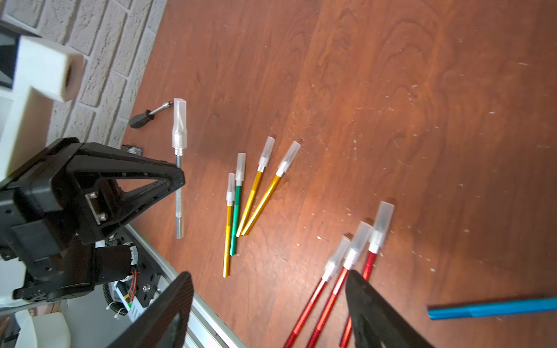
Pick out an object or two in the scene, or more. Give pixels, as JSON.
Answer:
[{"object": "silver carving knife", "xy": [179, 208]}]

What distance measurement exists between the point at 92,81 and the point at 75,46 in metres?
0.08

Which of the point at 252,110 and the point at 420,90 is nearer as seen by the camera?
the point at 420,90

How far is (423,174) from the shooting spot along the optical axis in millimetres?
192

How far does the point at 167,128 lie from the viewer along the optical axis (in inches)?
16.82

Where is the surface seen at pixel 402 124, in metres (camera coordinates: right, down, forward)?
(0.126, -0.047, 0.207)

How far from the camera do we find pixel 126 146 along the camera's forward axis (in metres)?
0.48

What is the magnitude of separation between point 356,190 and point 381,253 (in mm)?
61

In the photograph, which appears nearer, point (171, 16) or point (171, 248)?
point (171, 248)

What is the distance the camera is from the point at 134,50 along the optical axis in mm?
553

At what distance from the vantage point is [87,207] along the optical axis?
5.99 inches

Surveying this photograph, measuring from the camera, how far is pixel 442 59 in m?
0.20

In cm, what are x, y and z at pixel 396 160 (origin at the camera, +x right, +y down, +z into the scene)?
(11.8, -1.3, 20.5)

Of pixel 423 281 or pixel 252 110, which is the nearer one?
pixel 423 281

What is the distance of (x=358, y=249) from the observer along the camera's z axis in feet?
0.66

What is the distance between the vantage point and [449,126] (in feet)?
0.62

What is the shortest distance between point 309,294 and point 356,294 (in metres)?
0.15

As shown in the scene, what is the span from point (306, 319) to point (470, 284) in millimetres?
149
